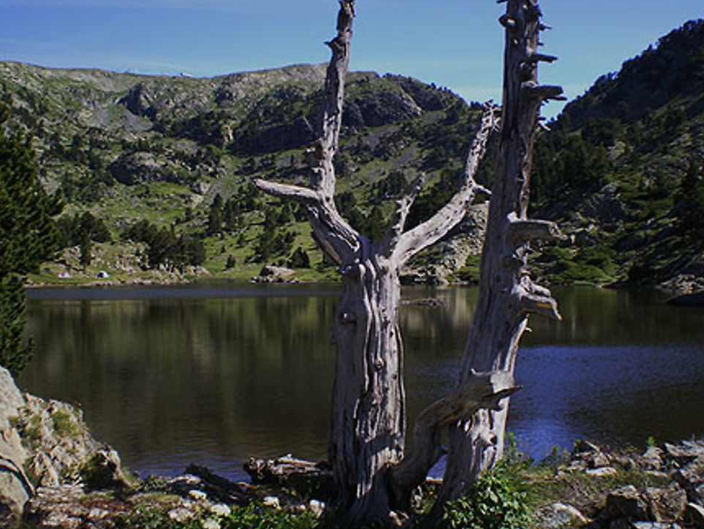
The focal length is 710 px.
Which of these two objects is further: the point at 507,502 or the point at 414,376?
the point at 414,376

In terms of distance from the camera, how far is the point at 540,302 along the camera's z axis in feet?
37.0

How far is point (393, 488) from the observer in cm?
1245

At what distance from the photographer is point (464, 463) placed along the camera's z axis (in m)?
11.3

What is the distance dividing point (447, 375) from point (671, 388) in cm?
1042

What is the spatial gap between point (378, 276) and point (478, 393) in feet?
10.8

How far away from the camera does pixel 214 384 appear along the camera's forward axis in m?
34.5

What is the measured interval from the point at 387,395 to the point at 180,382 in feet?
79.8

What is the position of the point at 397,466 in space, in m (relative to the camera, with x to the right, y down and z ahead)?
(0.79, 3.51, 12.32)

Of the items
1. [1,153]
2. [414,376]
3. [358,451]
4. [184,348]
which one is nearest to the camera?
[358,451]

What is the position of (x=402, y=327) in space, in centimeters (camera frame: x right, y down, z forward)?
(413, 515, 5795)

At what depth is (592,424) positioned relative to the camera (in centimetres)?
2655

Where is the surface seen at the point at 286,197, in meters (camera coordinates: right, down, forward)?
(-1.29, -1.32, 14.01)

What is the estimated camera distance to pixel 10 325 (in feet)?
88.3

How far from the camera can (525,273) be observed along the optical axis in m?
12.0

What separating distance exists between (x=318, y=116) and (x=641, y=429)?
696 inches

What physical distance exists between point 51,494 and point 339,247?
6.86 m

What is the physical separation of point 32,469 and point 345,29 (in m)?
10.8

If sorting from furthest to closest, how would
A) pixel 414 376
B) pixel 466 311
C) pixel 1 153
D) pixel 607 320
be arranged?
pixel 466 311 > pixel 607 320 > pixel 414 376 > pixel 1 153

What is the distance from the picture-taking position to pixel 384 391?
42.2ft

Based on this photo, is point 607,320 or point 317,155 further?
point 607,320

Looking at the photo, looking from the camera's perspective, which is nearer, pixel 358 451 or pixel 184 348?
pixel 358 451

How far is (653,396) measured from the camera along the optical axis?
3095 centimetres
